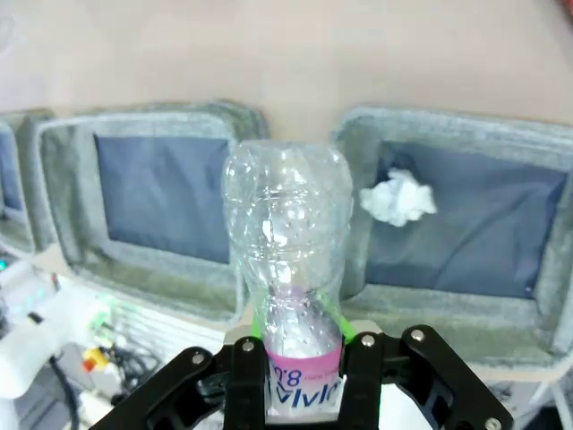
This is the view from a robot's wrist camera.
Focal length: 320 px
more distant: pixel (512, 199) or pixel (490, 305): Pixel (490, 305).
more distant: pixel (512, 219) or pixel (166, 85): Pixel (166, 85).
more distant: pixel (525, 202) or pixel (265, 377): Pixel (525, 202).
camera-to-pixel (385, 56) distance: 269 millimetres.
